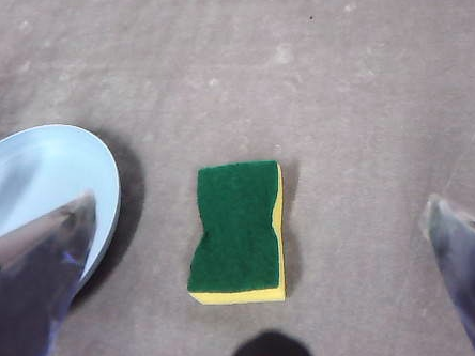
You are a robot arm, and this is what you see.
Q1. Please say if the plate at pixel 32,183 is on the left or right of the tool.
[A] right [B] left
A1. [B] left

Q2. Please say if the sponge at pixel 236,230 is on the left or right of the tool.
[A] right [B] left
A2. [B] left

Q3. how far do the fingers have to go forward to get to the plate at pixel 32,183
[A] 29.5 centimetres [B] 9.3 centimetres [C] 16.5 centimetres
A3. [A] 29.5 centimetres

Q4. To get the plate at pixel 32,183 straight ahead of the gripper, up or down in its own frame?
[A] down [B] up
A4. [A] down

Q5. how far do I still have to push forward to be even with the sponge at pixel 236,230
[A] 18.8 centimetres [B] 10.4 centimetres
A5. [A] 18.8 centimetres

